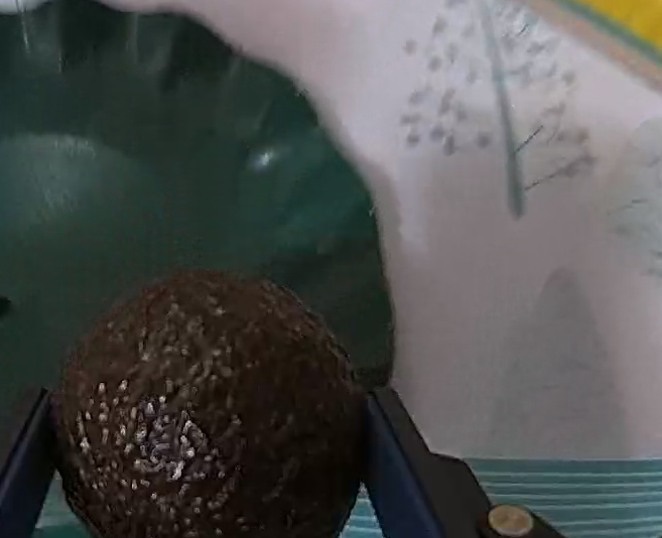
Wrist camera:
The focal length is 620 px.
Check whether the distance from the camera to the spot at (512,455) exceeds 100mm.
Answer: yes
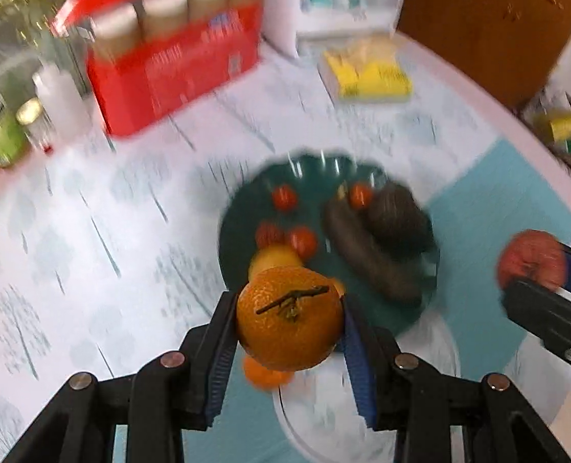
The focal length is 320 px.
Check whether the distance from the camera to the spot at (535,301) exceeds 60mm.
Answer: yes
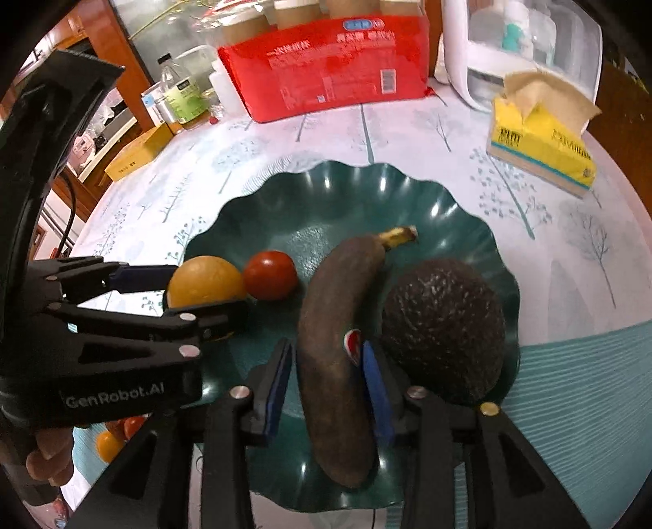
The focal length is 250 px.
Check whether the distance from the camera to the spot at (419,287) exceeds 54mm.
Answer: yes
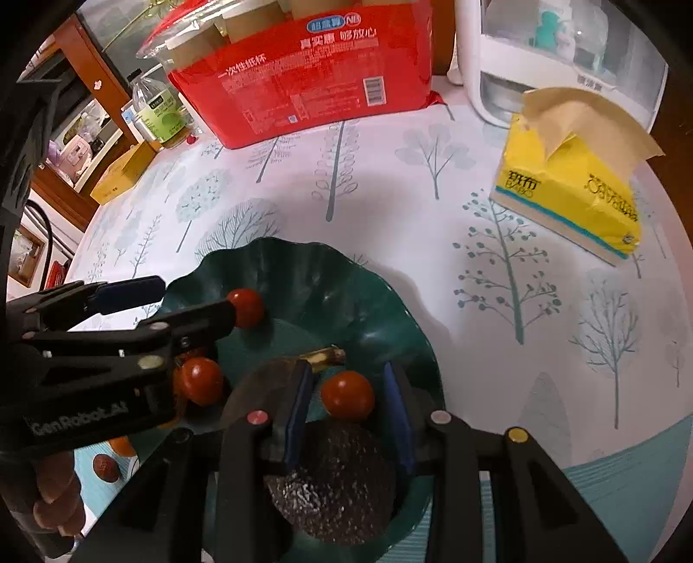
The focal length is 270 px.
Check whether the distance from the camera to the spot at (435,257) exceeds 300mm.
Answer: no
